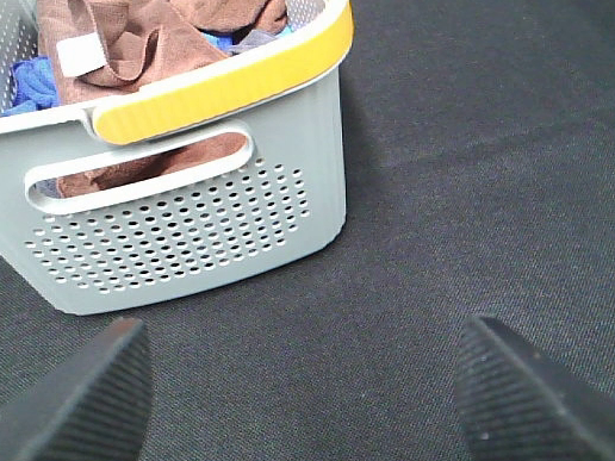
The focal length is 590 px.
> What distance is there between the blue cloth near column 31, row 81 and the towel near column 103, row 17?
7.8 cm.
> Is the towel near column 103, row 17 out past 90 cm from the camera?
Nope.
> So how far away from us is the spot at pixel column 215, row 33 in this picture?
53.2 cm.
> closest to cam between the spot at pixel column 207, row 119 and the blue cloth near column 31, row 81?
The spot at pixel column 207, row 119.
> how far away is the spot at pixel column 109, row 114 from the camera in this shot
26.8 cm.
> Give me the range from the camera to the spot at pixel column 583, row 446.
7.6 cm.
